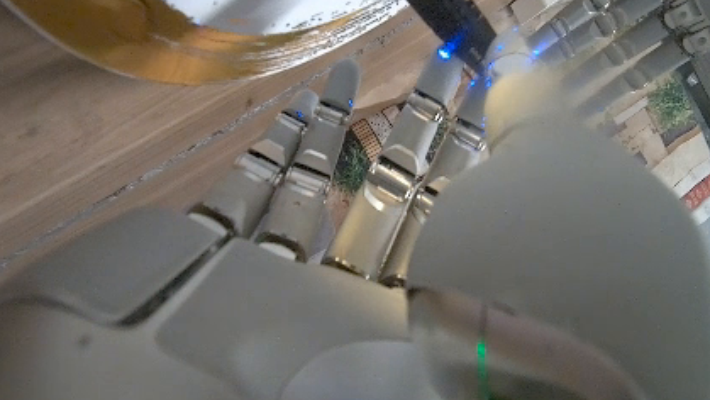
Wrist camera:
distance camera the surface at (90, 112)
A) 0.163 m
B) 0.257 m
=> A)
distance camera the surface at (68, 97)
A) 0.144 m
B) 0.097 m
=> A)
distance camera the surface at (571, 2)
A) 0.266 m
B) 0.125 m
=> A)
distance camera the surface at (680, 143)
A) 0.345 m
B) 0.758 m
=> B)
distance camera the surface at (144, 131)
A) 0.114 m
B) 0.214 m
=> B)
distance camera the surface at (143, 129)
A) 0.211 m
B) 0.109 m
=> A)
